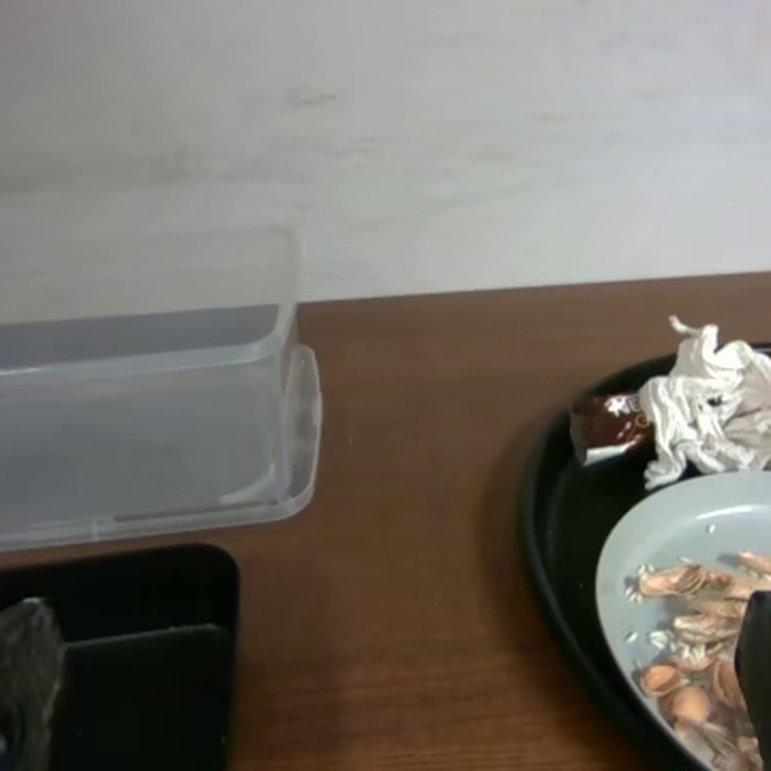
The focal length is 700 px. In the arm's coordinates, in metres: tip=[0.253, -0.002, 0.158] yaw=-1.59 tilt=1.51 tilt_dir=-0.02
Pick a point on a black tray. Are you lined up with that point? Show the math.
Black tray: pixel (144, 602)
Where the gripper would land, going straight down: below the picture
Offset right in the picture ≈ -0.122 m
Offset up in the picture ≈ 0.153 m
Picture right, in the arm's axes = (cos(yaw), sin(yaw)) = (cos(-1.59), sin(-1.59)) = (-0.019, -1.000)
Picture up, in the arm's axes = (-sin(yaw), cos(yaw)) = (1.000, -0.019)
Move = offset right × picture right + offset up × picture up = -0.122 × (-0.019, -1.000) + 0.153 × (1.000, -0.019) = (0.155, 0.119) m
Goal = tip + move = (0.253, -0.002) + (0.155, 0.119) = (0.408, 0.117) m
Length of the move = √(0.155² + 0.119²) = 0.195 m
Lined up (within 0.02 m)? 0.195 ≥ 0.02, so no
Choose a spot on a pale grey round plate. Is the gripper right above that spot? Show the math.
Pale grey round plate: pixel (763, 512)
Where the gripper would land, going straight down: below the picture
Offset right in the picture ≈ 0.171 m
Offset up in the picture ≈ 0.202 m
Picture right, in the arm's axes = (cos(yaw), sin(yaw)) = (cos(-1.59), sin(-1.59)) = (-0.019, -1.000)
Picture up, in the arm's axes = (-sin(yaw), cos(yaw)) = (1.000, -0.019)
Move = offset right × picture right + offset up × picture up = 0.171 × (-0.019, -1.000) + 0.202 × (1.000, -0.019) = (0.199, -0.175) m
Goal = tip + move = (0.253, -0.002) + (0.199, -0.175) = (0.452, -0.177) m
Length of the move = √(0.199² + (-0.175)²) = 0.265 m
Lined up (within 0.02 m)? 0.265 ≥ 0.02, so no
